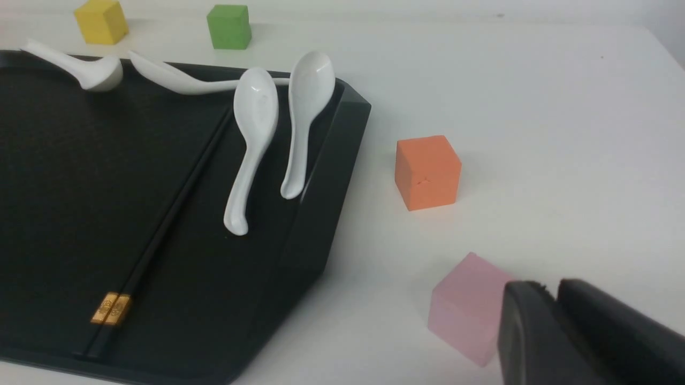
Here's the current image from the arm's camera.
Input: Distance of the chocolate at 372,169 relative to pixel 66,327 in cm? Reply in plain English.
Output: I can't spot any chocolate.
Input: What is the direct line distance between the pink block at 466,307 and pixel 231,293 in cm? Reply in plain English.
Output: The distance separating the pink block at 466,307 and pixel 231,293 is roughly 13.4 cm.
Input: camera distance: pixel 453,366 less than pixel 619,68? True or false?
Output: True
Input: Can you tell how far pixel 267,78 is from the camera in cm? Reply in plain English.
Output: Along the camera's viewing axis, pixel 267,78 is 38.2 cm out.
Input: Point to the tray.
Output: 63,176
